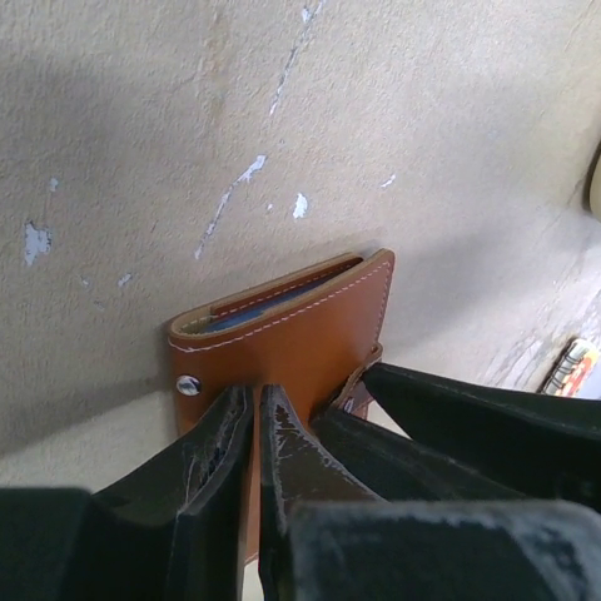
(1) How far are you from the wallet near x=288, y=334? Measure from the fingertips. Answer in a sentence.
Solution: From the fingertips, the distance to the wallet near x=288, y=334 comes to 19 mm.
